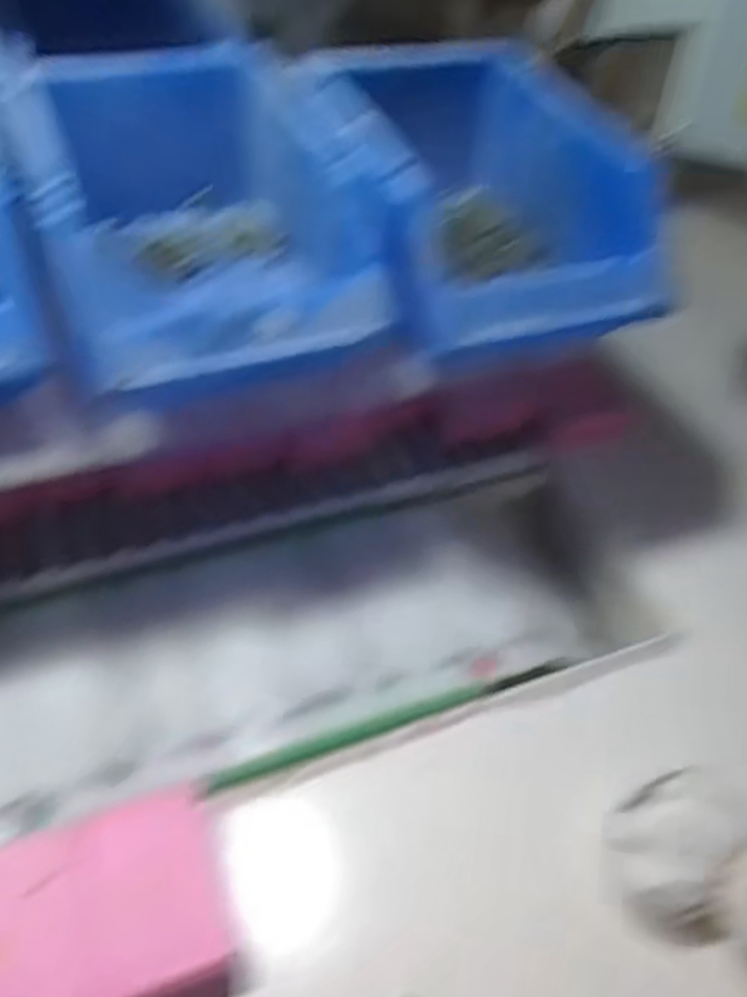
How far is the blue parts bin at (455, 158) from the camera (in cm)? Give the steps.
Opposite edges: (300, 62), (671, 306)
Physical size: about 21.2 cm
Size in pixels = sqrt((671 - 300)^2 + (306 - 62)^2) = 444 px
Focal length: about 880 px
Distance from the camera = focal length * physical size / size in pixels = 880 * 21.2 / 444 = 42.0 cm
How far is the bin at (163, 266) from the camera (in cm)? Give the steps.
Opposite edges: (165, 51), (242, 382)
Physical size: about 14.8 cm
Size in pixels = sqrt((242 - 165)^2 + (382 - 51)^2) = 340 px
Distance from the camera = focal length * physical size / size in pixels = 880 * 14.8 / 340 = 38.3 cm
